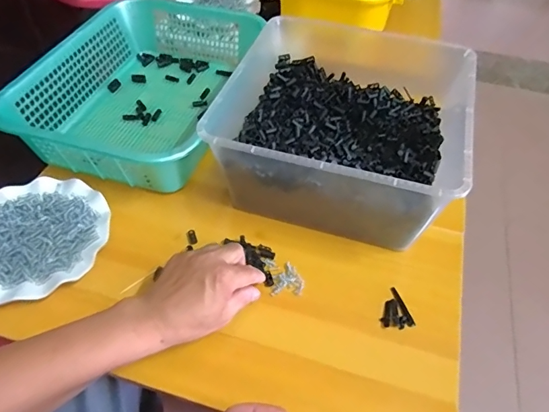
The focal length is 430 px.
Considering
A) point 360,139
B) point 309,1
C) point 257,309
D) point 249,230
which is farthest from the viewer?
point 309,1

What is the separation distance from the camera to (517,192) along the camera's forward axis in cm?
129.1

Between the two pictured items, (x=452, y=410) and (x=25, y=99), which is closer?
(x=452, y=410)

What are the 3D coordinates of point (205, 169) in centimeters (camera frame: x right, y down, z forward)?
(-10.4, -5.5, 64.5)

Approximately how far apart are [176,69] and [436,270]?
1.872 feet

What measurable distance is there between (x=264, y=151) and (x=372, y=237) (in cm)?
18.4

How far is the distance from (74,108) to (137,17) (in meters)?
0.214

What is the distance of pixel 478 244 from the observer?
1094 millimetres

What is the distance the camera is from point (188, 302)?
417 mm

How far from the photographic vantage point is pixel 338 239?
0.552 m

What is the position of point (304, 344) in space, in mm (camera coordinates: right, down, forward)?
(33, 151, 470)

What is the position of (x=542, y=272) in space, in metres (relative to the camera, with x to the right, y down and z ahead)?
(0.732, 0.181, 1.173)

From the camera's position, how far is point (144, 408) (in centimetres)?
56.9

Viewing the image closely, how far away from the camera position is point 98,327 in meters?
0.394

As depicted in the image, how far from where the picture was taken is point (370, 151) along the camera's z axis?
1.973ft

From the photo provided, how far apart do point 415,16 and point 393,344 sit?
0.900 metres

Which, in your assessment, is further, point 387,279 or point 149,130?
point 149,130

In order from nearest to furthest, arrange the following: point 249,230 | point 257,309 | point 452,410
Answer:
point 452,410 < point 257,309 < point 249,230

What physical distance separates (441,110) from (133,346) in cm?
53.4

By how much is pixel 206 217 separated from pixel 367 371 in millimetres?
281

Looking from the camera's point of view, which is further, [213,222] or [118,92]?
[118,92]

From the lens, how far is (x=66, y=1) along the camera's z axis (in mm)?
1008

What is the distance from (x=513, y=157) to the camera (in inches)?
52.62
